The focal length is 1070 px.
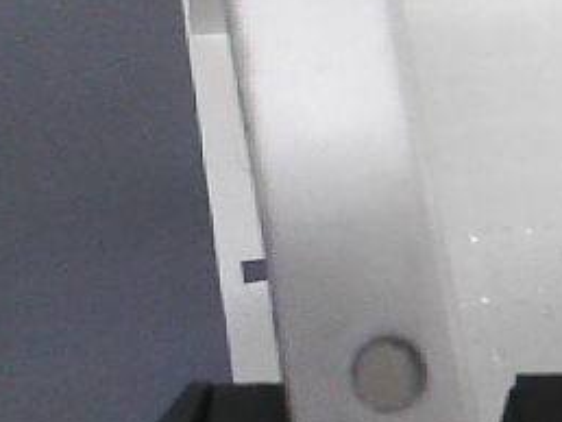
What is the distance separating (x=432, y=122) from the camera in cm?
33.6

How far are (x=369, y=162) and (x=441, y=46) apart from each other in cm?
25.7

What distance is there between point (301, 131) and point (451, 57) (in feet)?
0.83

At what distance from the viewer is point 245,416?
0.10m

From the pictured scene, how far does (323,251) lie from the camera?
88 mm

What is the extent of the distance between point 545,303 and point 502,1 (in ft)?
0.33

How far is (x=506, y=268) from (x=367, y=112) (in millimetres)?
241

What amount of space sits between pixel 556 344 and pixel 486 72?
90mm

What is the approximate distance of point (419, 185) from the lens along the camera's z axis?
0.09 meters

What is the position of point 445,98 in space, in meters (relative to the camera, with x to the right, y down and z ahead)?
(0.052, -0.036, 0.336)

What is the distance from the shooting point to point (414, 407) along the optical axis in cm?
8.7

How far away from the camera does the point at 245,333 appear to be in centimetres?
36.7

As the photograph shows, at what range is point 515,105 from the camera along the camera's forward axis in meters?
0.33

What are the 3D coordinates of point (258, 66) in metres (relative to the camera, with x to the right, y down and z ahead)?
(-0.002, -0.013, 0.094)

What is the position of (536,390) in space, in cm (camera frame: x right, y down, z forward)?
(2.4, 1.7, 9.8)

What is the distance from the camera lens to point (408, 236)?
88 millimetres

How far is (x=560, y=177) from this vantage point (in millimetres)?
330
